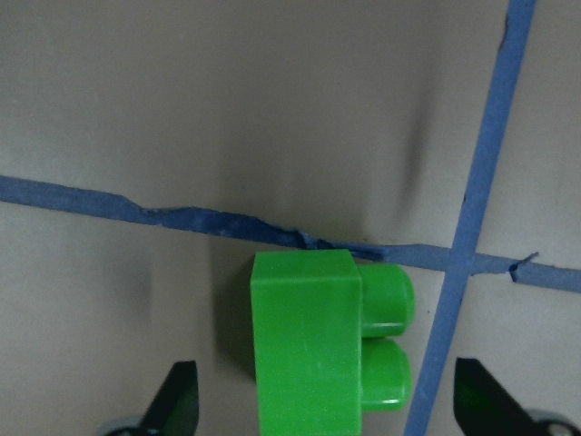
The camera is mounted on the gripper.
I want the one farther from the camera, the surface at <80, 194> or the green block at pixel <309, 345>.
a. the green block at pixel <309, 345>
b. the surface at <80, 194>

b. the surface at <80, 194>

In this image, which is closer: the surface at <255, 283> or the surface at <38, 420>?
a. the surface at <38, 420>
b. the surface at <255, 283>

b. the surface at <255, 283>

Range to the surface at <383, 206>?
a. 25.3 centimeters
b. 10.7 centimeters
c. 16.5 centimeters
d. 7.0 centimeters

c. 16.5 centimeters

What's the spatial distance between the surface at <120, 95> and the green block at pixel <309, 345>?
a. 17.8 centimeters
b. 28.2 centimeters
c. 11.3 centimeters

c. 11.3 centimeters

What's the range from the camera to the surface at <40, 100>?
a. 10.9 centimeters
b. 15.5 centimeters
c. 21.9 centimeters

b. 15.5 centimeters

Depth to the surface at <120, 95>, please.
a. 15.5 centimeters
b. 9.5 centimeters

a. 15.5 centimeters

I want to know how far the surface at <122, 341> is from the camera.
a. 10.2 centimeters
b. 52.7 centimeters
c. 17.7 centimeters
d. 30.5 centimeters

c. 17.7 centimeters

